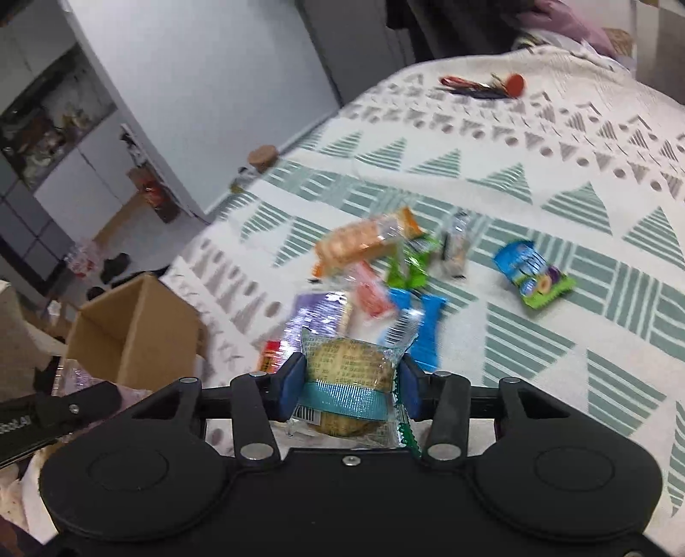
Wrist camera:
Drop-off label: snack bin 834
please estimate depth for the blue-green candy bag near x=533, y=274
Its depth is about 0.194 meters.
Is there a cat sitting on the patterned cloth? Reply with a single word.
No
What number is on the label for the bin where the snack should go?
The snack should go in bin 834.
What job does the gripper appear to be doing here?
Picking up wrapped snack packets
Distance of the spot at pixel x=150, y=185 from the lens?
Roughly 1.416 meters.
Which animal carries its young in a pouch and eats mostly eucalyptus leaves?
The koala
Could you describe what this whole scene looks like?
A black gripper holds a clear packet with a teal band above a surface covered in a white cloth with green and grey geometric patterns. Several colourful wrapped packets lie in a loose pile beyond it, with one more off to the right. An open cardboard box sits to the left, and a room with cabinets is visible in the background.
